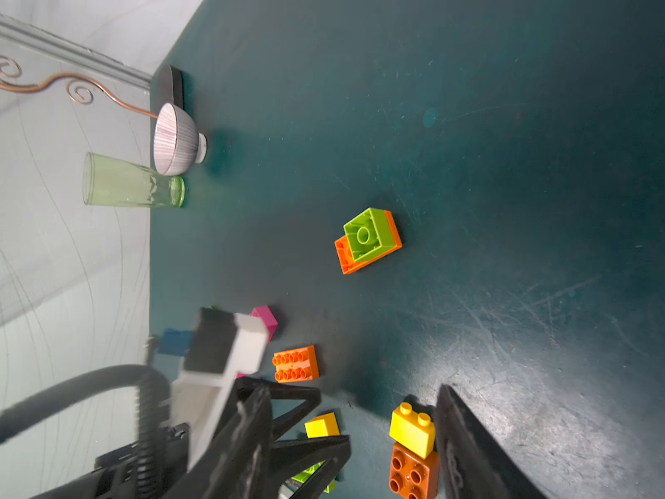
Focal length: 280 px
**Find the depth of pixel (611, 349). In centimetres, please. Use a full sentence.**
Measured from the camera, pixel (611, 349) is 14.9cm away.

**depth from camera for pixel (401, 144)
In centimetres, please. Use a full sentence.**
Pixel (401, 144) lies at roughly 24.4cm from the camera.

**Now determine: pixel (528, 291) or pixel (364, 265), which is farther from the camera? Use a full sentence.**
Seen from the camera, of pixel (528, 291) and pixel (364, 265) the further one is pixel (364, 265).

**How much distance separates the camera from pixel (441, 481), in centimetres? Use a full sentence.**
Pixel (441, 481) sits 21.1cm from the camera.

